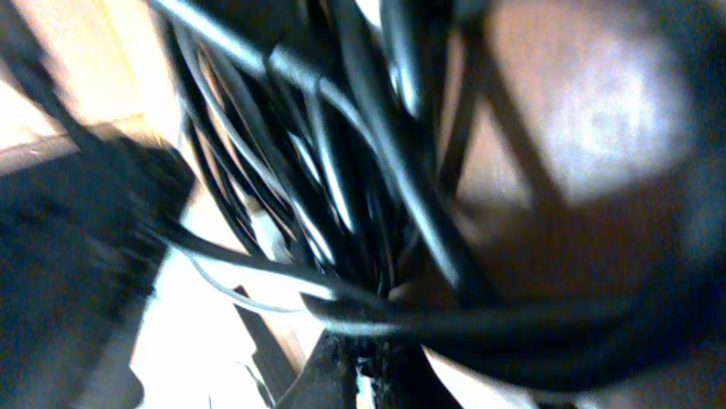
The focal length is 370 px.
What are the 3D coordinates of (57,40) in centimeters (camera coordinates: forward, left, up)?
(54.5, 45.2, 24.3)

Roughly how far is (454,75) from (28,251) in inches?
2.88

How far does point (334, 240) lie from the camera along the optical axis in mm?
90

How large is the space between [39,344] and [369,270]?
61 mm

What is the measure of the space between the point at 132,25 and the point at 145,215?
40.1 centimetres

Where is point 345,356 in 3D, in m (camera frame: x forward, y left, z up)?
(0.072, 0.003, -0.030)

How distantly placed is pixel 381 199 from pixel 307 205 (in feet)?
0.06

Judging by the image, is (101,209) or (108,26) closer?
(101,209)

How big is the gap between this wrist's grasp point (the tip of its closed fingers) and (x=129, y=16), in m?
0.40

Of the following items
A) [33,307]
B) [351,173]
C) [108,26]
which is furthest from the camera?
[108,26]

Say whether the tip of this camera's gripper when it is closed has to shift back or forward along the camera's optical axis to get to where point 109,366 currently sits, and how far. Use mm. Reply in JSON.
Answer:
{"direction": "back", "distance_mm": 32}

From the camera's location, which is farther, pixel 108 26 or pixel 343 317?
pixel 108 26

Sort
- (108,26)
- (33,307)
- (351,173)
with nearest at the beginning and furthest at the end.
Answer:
(33,307), (351,173), (108,26)

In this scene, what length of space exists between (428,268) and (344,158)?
0.03 metres

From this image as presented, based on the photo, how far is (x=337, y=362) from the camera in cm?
6.9

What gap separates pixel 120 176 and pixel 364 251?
0.168 feet

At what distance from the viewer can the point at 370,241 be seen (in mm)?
86

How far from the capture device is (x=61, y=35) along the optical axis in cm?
54.5

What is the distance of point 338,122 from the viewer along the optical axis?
0.08m

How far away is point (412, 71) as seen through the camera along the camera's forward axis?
0.06 m

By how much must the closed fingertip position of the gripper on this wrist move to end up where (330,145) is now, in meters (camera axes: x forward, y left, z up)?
(-0.014, 0.006, 0.047)

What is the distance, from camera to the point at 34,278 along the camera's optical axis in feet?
0.19

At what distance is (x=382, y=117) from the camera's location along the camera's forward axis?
6.8cm

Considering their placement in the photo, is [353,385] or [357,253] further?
[357,253]

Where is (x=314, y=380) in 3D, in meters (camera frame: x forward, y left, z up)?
(0.063, 0.008, -0.031)

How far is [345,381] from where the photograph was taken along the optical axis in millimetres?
64
